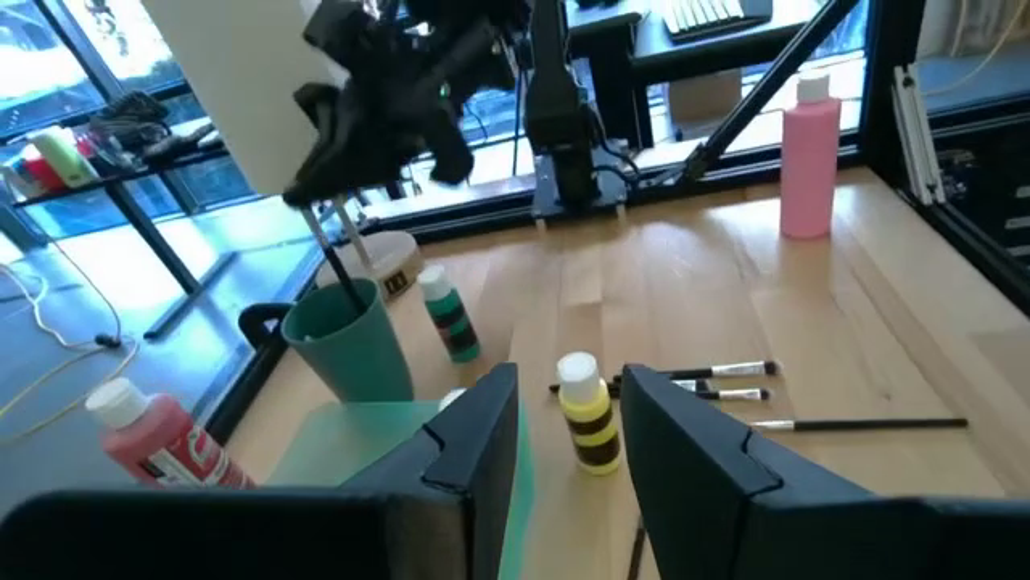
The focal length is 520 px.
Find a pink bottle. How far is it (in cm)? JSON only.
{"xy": [807, 176], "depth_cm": 50.5}
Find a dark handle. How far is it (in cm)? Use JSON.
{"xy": [259, 314], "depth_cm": 65.1}
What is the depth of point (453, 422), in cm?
7.6
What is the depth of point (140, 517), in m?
0.035
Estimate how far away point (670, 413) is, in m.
0.079
